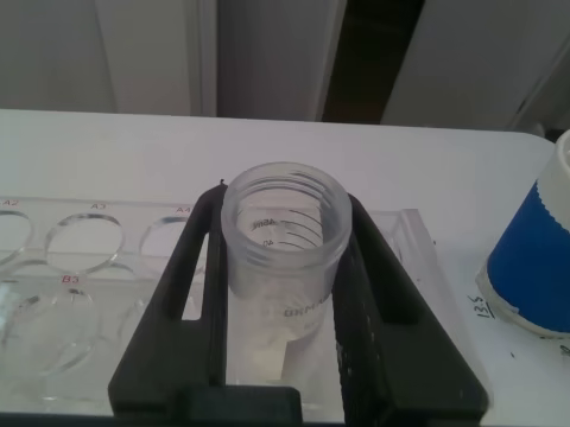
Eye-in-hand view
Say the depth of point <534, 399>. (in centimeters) 19.5
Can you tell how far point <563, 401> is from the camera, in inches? 7.8
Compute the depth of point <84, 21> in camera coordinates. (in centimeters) 87.2
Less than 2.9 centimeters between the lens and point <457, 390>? no
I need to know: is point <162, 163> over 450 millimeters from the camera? no
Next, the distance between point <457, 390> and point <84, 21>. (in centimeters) 106.9
